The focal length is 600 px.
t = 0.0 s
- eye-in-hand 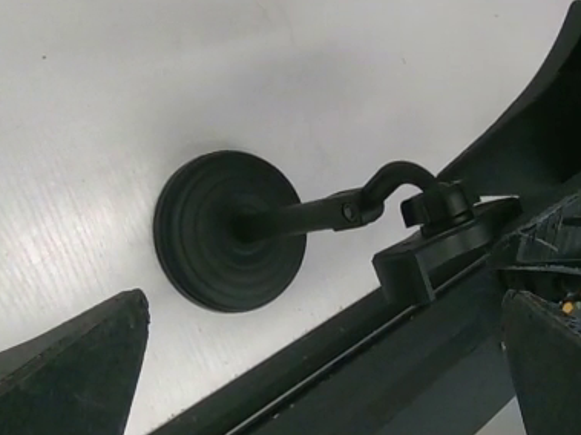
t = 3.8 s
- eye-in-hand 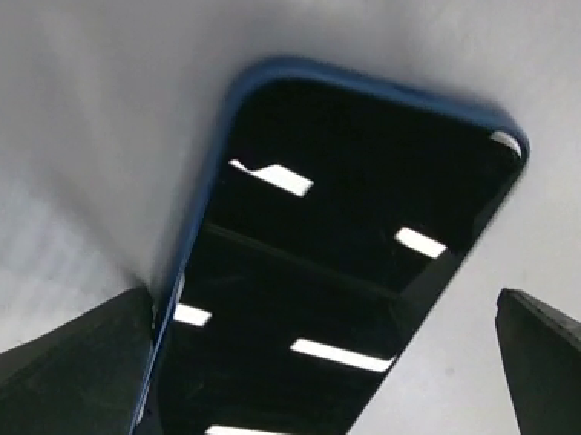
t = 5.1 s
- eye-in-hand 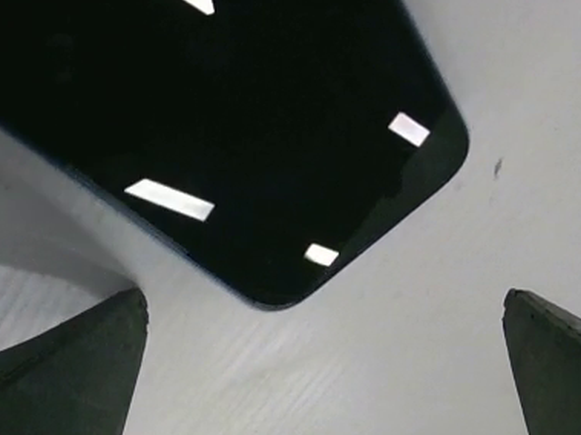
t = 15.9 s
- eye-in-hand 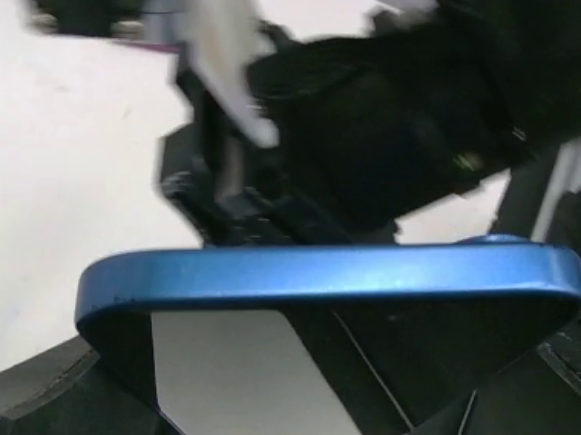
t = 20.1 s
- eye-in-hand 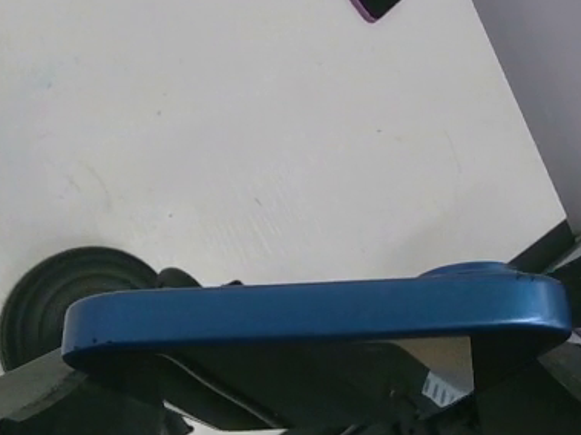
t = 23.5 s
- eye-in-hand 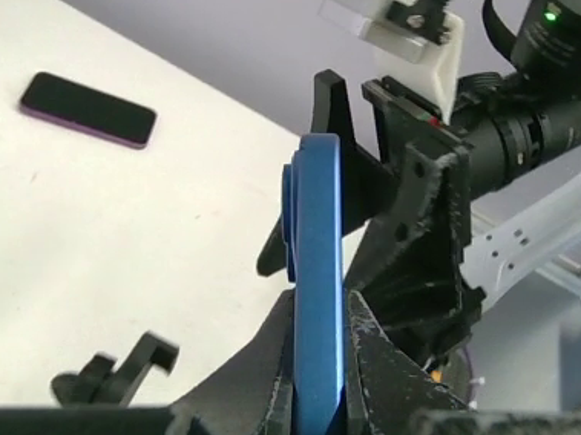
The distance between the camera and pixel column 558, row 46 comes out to 11.2 inches.
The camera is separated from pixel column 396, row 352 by 3.9 inches.
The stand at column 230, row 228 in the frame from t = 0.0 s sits 16.0 inches from the camera.
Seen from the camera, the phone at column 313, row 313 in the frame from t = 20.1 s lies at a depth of 3.3 inches.
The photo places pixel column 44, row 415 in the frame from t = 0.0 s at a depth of 3.9 inches.
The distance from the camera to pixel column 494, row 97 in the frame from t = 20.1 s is 26.4 inches.
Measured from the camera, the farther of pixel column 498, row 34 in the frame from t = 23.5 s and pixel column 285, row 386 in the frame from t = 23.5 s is pixel column 498, row 34 in the frame from t = 23.5 s.
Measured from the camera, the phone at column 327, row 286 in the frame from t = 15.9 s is 3.1 inches away.
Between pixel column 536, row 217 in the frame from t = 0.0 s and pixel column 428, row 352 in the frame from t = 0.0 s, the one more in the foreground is pixel column 536, row 217 in the frame from t = 0.0 s.
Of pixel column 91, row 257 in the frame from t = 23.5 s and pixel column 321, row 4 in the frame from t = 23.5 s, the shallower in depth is pixel column 91, row 257 in the frame from t = 23.5 s.
